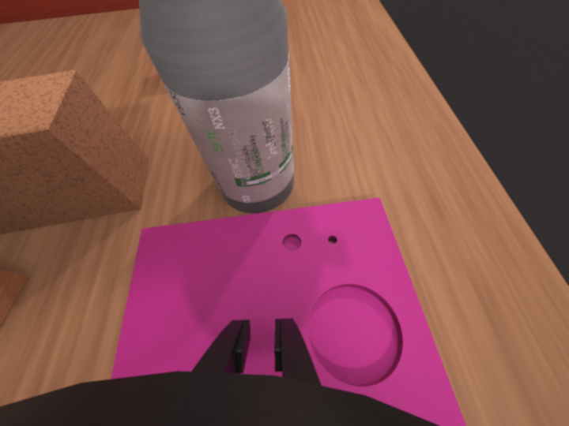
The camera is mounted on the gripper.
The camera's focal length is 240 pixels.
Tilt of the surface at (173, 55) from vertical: 26°
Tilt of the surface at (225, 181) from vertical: 0°
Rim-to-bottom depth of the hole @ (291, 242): 0.5 cm
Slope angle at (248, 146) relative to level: 90°
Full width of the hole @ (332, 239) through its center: 0.6 cm
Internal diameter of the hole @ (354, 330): 4.7 cm
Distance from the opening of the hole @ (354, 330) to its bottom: 0.7 cm
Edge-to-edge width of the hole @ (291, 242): 1.2 cm
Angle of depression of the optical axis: 60°
